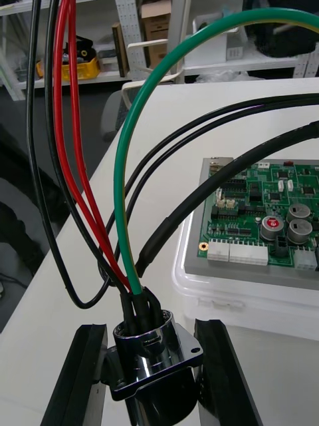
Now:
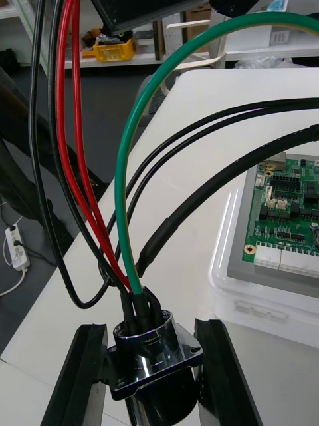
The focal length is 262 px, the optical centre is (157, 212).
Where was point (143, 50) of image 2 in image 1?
[107, 68]
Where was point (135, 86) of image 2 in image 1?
[102, 103]
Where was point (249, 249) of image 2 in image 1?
[203, 246]
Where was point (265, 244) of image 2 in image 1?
[216, 240]
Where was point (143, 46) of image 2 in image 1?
[108, 64]
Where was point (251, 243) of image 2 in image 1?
[205, 241]
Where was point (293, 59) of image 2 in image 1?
[248, 72]
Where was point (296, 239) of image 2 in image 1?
[244, 233]
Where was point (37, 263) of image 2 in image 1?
[11, 288]
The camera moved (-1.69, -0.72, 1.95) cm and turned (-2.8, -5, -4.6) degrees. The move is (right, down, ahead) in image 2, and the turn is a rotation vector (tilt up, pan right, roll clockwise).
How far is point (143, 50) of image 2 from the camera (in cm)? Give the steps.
In image 1: (107, 68)
Lens distortion: small
Without the rotation = (107, 68) rotated by (2.8, 5, 4.6) degrees = (142, 50)
Disparity in x = 142 - 143 = -1 px, too small to triangulate
Depth by eye: about 253.6 cm
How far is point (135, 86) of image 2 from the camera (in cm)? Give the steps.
In image 1: (102, 103)
Lens distortion: small
Without the rotation = (102, 103) rotated by (2.8, 5, 4.6) degrees = (134, 86)
Disparity in x = 134 - 135 = -1 px, too small to triangulate
Depth by eye: about 255.1 cm
